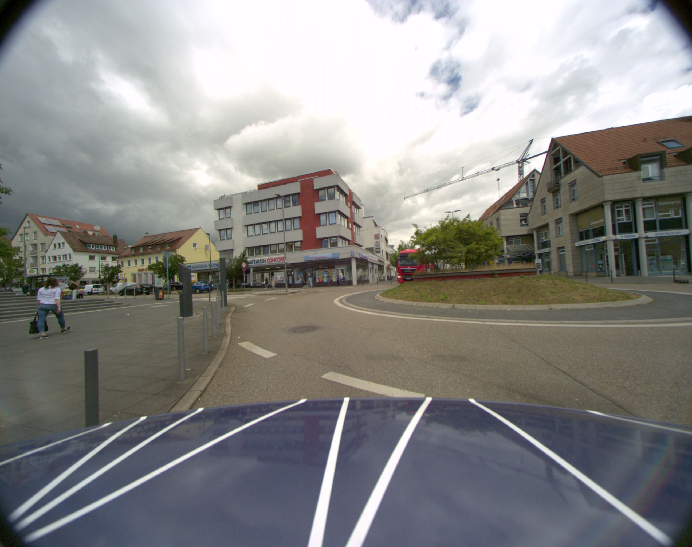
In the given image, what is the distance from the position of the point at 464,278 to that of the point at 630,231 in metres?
22.6

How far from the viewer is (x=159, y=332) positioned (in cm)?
784

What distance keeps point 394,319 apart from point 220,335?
558 centimetres

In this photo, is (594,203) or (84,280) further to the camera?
(84,280)

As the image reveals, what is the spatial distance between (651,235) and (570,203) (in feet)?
23.4

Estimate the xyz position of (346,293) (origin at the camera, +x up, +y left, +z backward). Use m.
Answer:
(-1.40, 0.05, -19.32)

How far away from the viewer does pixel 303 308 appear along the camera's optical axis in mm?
12399

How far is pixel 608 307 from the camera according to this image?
326 inches

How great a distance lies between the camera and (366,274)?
38140mm

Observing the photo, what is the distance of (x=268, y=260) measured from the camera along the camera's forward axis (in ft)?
114

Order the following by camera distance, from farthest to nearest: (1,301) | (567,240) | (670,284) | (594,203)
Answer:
(567,240), (594,203), (670,284), (1,301)

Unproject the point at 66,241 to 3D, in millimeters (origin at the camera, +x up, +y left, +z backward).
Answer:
(7173, 58922, -50956)

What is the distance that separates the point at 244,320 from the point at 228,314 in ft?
5.75

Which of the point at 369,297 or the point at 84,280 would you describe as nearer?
the point at 369,297

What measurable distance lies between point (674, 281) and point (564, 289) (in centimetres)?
1554

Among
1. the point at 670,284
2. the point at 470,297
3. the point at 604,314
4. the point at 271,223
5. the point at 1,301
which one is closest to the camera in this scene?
the point at 604,314

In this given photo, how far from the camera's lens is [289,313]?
1089cm

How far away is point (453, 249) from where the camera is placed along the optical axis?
1406 cm

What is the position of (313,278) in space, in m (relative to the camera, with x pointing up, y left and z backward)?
(-0.38, 4.68, -33.13)

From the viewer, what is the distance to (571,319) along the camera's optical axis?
7251 mm

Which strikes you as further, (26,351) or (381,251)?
(381,251)

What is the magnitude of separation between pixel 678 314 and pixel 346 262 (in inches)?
1004

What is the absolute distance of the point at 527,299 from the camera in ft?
30.6
